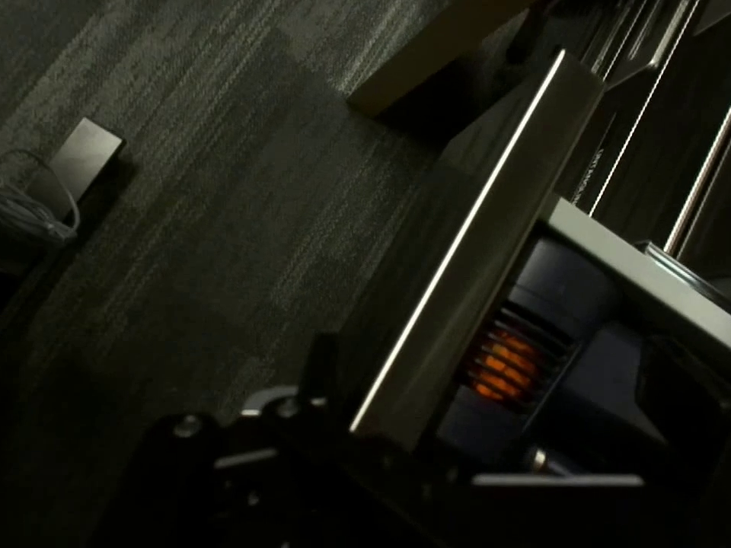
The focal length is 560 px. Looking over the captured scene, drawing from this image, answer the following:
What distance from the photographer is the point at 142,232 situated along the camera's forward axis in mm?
972

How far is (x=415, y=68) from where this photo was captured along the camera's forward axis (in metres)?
0.821

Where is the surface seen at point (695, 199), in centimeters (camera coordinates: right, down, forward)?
(16.4, -3.7, 27.1)

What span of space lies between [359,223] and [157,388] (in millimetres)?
457

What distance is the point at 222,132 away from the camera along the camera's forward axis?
101.3 centimetres

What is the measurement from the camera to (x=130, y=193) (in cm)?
97.3

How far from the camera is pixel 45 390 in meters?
0.922

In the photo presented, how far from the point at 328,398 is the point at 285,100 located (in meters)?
0.989

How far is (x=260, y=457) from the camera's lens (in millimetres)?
111

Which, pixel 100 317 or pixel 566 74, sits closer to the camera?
pixel 566 74

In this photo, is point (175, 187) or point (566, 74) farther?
point (175, 187)

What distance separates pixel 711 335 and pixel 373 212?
0.887 meters

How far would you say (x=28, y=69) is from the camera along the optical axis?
0.960m

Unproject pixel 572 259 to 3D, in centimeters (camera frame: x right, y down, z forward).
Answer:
(7.5, -0.5, 19.9)

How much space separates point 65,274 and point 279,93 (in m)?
0.483

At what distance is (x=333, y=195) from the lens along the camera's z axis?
104.6 cm

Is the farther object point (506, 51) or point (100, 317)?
point (506, 51)
